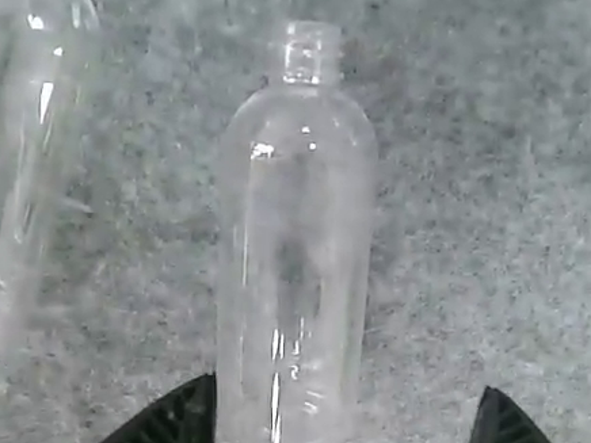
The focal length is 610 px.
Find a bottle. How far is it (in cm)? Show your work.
Pixel: (297, 146)
Opposite edges: (221, 232), (368, 242)
Size in pixels = sqrt((368 - 221)^2 + (242 - 232)^2) = 147 px
Actual size ≈ 4.6 cm
Depth = focal length * actual size / size in pixels = 610 * 4.6 / 147 = 19.1 cm
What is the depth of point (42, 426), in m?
0.20
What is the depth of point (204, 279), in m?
0.19
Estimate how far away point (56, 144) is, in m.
0.17
